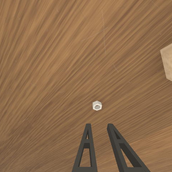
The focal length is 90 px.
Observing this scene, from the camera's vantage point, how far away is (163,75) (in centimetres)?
15.9

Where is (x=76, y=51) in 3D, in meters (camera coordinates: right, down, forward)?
(-0.014, -0.048, 0.124)

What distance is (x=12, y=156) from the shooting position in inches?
10.83

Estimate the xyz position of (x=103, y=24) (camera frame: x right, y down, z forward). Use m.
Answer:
(0.020, -0.074, 0.111)

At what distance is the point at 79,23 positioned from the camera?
0.108m

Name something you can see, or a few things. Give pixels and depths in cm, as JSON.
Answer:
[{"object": "nut", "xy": [98, 106], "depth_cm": 18.1}]

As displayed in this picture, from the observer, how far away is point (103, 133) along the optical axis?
23.7 centimetres

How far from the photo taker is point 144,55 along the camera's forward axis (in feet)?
0.452

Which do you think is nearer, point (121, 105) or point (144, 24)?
point (144, 24)

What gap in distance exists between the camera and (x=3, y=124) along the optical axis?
7.51 inches

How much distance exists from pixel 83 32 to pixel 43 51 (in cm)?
6.0

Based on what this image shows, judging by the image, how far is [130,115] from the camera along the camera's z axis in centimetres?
20.6

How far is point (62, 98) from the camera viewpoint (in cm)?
16.5

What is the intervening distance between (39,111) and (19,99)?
4.6 centimetres

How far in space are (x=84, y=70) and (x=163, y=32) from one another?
11.0cm

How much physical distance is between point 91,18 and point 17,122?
24.5 cm
